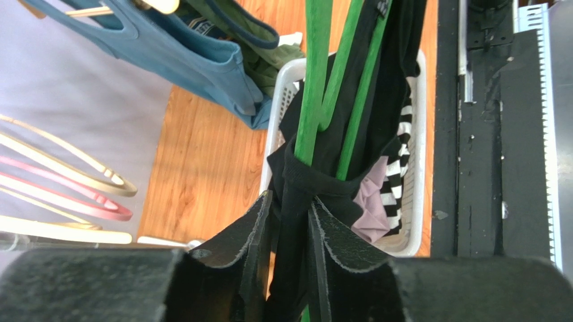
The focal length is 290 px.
Q1. Swinging the camera right or left would put the fabric at pixel (146, 37) closer to the centre of view. Which is it?
A1. left

Q2. Which vertical edge of the frame is not the closest one to the fabric at pixel (146, 37), right or left?
A2. right

